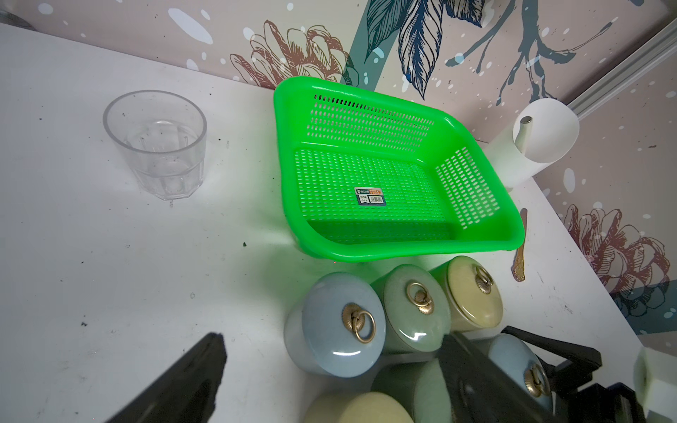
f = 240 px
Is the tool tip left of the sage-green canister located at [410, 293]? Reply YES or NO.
YES

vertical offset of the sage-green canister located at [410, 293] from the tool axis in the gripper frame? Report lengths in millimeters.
down: 88 millimeters

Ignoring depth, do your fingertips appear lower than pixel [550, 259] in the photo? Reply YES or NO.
YES

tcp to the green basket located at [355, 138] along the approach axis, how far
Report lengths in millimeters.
366 millimeters

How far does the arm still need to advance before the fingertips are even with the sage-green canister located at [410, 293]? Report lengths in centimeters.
11.0 centimeters

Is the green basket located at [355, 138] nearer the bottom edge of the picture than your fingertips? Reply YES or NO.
NO

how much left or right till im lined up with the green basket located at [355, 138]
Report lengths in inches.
right: 1.5 inches

